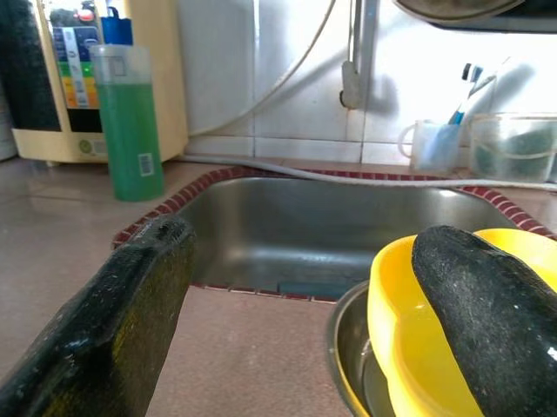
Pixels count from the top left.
Estimate how far from the lens the surface at (309, 347) is.
Roughly 205 mm from the viewpoint.
Estimate how far from the lens the surface at (314, 153) is.
Roughly 630 mm from the viewpoint.
Estimate how far from the lens the surface at (526, 126) is.
Roughly 454 mm from the viewpoint.
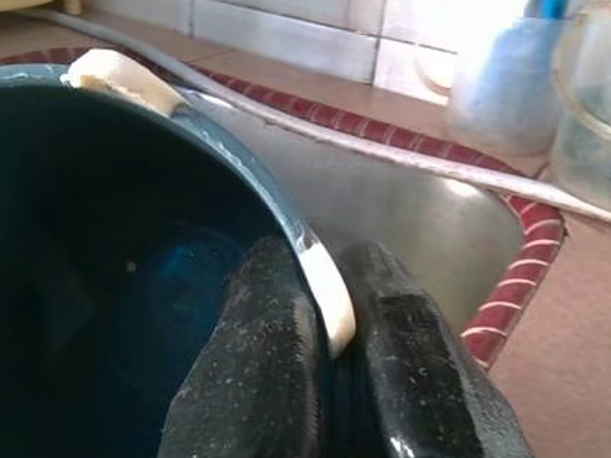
Estimate how far from the lens the surface at (236, 21) is.
Roughly 518 mm from the viewpoint.
Estimate how far from the lens the surface at (402, 152) is.
Roughly 359 mm from the viewpoint.
Estimate how far from the lens the surface at (605, 147) is.
Roughly 281 mm from the viewpoint.
